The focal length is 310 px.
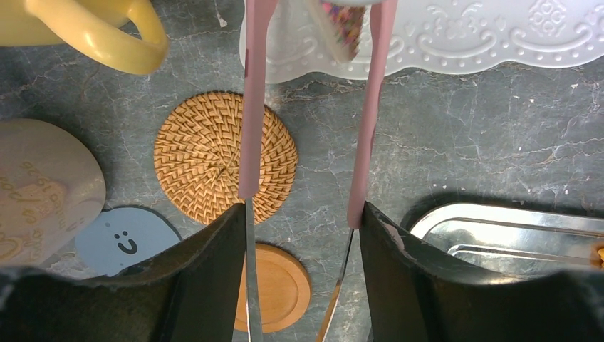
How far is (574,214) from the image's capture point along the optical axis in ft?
0.725

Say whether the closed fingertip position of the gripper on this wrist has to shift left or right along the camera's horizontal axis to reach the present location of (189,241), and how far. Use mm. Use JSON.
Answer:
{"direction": "left", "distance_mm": 35}

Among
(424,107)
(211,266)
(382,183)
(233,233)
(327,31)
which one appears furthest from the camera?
(382,183)

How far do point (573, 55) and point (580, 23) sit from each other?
17 millimetres

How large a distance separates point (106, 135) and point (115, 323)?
0.198 meters

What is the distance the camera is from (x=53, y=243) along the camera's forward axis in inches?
7.09

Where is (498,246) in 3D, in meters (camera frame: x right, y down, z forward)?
(0.150, 0.058, 0.239)

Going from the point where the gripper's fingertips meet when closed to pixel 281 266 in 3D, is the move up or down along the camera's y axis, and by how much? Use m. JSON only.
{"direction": "down", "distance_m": 0.055}

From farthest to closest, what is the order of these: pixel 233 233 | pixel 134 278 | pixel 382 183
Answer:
pixel 382 183 → pixel 233 233 → pixel 134 278

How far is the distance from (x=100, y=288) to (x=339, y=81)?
0.583 feet

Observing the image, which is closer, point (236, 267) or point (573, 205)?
point (236, 267)

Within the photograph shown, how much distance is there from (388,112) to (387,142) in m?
0.020

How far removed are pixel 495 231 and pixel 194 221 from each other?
0.756 ft

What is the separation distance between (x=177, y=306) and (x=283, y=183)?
15.1 cm

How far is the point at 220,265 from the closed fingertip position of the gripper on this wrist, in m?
0.058

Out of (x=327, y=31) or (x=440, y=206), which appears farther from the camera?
(x=440, y=206)

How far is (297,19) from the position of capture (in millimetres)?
167

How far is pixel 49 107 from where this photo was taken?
203mm

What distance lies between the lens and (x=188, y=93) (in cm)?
19.9

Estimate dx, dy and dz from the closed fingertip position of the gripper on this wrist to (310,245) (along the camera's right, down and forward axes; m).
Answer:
(0.005, 0.039, 0.091)

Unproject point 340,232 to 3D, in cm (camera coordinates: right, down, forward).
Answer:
(2.5, 4.6, 23.6)

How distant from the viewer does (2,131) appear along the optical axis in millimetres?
174

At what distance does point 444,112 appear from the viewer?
0.202 metres

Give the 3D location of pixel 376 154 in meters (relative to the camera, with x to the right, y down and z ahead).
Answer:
(0.048, -0.012, 0.213)

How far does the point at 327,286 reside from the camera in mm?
255

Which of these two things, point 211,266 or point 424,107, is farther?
point 424,107

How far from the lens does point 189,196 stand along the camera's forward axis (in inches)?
8.64
